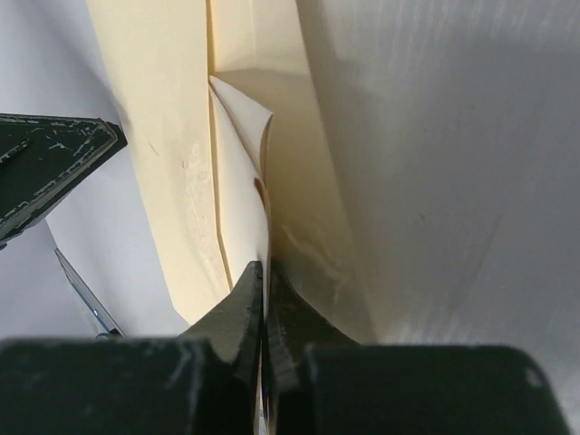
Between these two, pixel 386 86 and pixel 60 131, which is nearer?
pixel 386 86

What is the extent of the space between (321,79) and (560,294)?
70 millimetres

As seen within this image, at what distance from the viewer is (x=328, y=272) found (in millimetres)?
129

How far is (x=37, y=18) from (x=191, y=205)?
0.515 feet

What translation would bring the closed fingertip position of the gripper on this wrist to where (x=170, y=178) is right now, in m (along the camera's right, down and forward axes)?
(-0.047, -0.037, 0.033)

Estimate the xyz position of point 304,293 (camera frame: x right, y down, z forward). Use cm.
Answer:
(0.5, 2.8, 14.4)

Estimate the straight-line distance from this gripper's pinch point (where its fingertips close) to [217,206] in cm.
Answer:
3.3

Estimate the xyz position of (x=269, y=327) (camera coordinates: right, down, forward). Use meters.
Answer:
(-0.004, 0.024, 0.083)

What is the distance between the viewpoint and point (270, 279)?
0.388 feet

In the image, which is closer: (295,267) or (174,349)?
(174,349)

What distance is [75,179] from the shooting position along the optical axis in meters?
0.185

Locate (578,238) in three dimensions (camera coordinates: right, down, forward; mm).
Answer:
(52, 4, 73)

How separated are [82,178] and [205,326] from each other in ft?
0.464

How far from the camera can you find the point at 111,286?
418mm

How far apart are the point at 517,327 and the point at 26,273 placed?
2.509 ft

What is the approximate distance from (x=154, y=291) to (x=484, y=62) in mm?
275

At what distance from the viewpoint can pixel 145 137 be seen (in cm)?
18.3

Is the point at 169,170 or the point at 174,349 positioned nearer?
the point at 174,349

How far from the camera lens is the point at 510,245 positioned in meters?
0.082

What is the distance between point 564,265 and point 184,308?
22.3 centimetres

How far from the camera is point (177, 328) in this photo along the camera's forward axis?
0.292m

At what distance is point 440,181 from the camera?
0.087 meters

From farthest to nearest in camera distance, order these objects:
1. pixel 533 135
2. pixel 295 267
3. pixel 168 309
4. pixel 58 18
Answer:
pixel 168 309, pixel 58 18, pixel 295 267, pixel 533 135

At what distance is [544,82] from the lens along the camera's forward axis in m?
0.066

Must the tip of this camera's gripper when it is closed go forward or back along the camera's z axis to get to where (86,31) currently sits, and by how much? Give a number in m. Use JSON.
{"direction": "forward", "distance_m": 0.031}

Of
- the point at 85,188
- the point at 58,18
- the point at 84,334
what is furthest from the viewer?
the point at 84,334

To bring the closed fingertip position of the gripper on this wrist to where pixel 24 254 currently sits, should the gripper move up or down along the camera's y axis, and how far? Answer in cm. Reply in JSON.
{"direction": "down", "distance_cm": 4.3}
